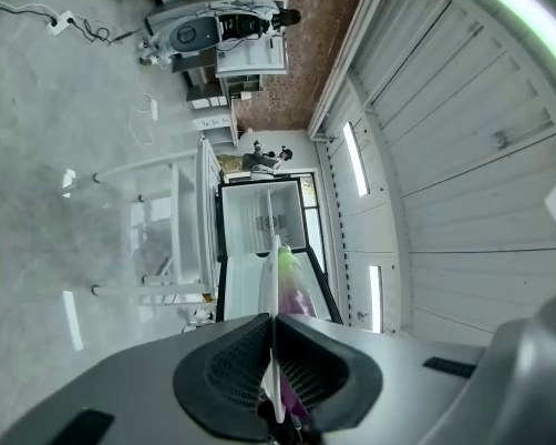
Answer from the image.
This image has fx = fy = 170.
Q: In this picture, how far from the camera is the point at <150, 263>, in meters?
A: approx. 1.239 m
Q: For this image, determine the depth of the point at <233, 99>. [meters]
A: approx. 2.812 m
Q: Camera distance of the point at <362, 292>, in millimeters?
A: approx. 3078 mm
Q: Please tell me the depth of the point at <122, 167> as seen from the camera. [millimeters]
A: approx. 745 mm
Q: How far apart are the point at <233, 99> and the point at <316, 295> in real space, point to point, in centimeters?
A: approx. 362.0 cm
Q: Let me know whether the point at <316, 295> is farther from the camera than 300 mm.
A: yes
